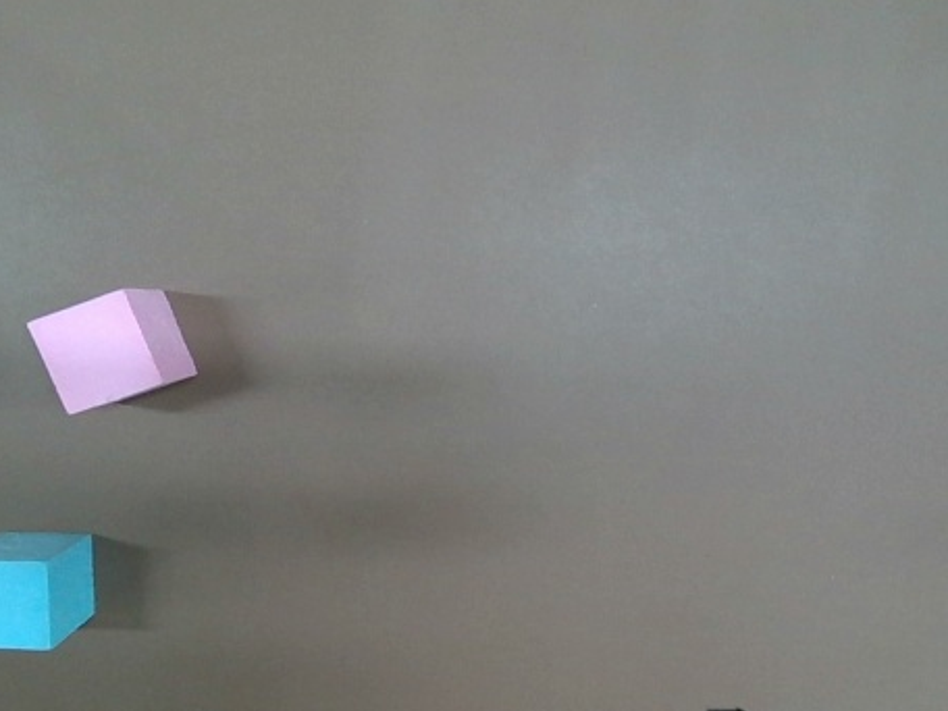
Zoomed in at the top of this image and scrolling down, which of the pink block at column 111, row 348 or the light blue block at column 17, row 587 comes into view first?
the pink block
Hooking the pink block at column 111, row 348 and towing it rightward across the picture would take it which way, toward the centre or away from the centre?
toward the centre
Panning which way, left or right, would carry the pink block at column 111, row 348 out of view before it ever reaches the centre?
right
